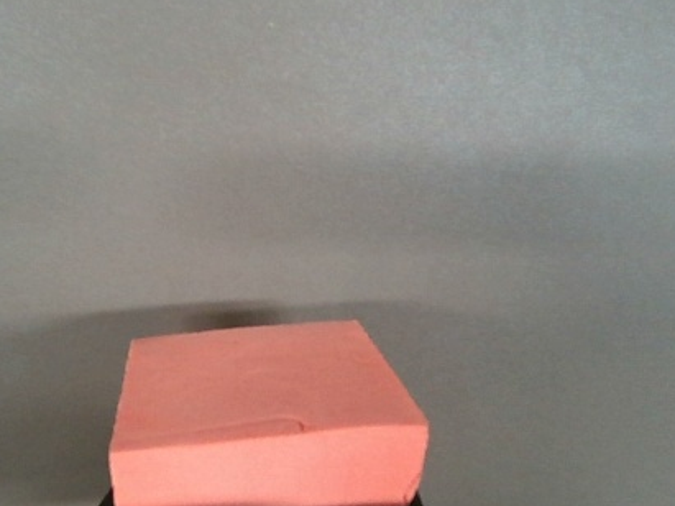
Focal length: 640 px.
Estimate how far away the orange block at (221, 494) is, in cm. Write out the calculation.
Physical size: about 6.0 cm
Endpoints: (114, 494), (414, 494)
Size in the image = 414 - 114 = 300 px
Depth = focal length * physical size / size in the image = 640 * 6.0 / 300 = 12.8 cm
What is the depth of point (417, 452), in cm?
13.0
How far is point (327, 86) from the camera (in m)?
0.20
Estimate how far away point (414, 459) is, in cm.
13.0
